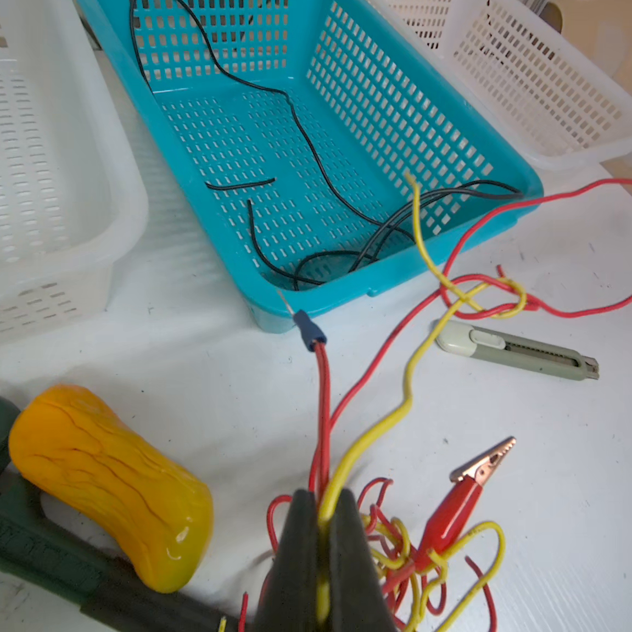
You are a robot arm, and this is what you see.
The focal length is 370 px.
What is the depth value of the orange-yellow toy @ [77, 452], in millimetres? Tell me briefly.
From the lens, the orange-yellow toy @ [77, 452] is about 180 millimetres away.
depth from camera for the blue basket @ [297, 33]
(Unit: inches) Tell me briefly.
The estimated depth of the blue basket @ [297, 33] from the camera is 16.6 inches.
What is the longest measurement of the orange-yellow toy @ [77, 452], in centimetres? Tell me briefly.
The estimated length of the orange-yellow toy @ [77, 452] is 11.1 centimetres.
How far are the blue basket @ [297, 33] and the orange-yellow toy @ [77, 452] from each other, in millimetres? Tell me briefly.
From the blue basket @ [297, 33] to the orange-yellow toy @ [77, 452] it is 440 millimetres.
